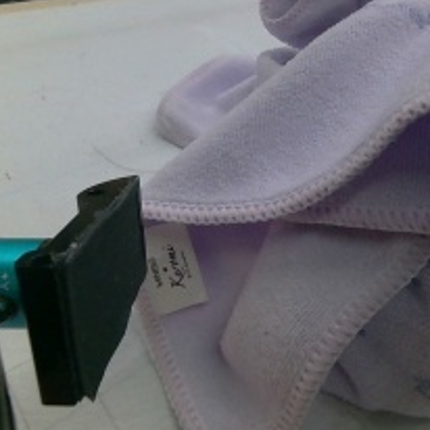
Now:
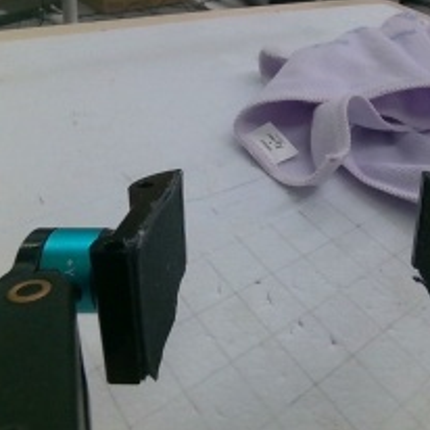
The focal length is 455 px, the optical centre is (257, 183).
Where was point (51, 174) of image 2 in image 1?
[18, 150]
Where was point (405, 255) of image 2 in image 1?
hidden
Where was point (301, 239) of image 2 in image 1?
hidden
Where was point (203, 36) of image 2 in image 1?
[177, 7]
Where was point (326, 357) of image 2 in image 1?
hidden
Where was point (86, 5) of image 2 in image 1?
out of view
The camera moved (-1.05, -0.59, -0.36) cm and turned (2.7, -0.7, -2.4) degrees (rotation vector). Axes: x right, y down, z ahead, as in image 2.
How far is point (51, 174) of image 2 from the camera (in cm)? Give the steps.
In image 1: (18, 150)
Lens distortion: small
With the camera's turn undone = (18, 150) rotated by (-2.7, 0.7, 2.4) degrees = (27, 162)
Disparity in x = 27 − 51 = -24 px
Pixels from centre = 27 − 257 = -230 px
Depth = (focal length × move right − pixels from centre × move ahead) ÷ disparity = (455 × (-1.05) − (-230) × (-0.36)) ÷ (-24) = (-477.75 − 82.8) ÷ (-24) = -560.55 ÷ (-24) = 23.4 cm
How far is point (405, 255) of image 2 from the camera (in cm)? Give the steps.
In image 1: hidden, so can't triangulate
Estimated depth ≈ 22.2 cm
